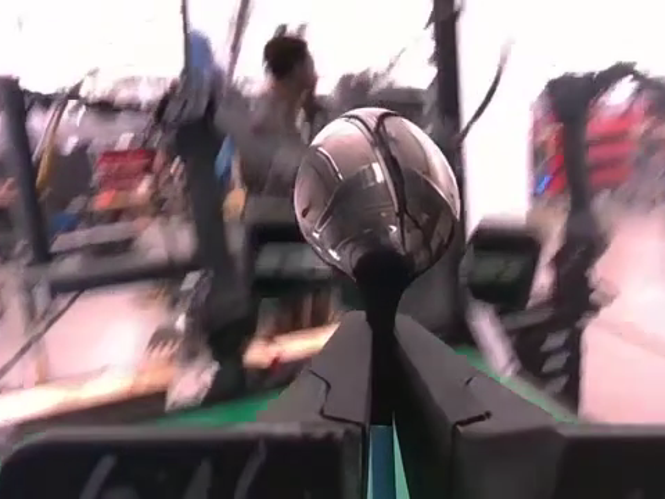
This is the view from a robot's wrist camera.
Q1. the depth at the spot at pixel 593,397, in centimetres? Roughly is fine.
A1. 195cm

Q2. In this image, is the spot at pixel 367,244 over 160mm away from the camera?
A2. no

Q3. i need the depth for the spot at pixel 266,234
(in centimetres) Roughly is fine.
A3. 27cm

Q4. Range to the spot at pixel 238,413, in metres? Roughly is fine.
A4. 0.58m

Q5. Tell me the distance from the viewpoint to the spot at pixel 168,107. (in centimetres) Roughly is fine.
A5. 52cm

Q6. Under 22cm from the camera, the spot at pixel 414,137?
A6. yes

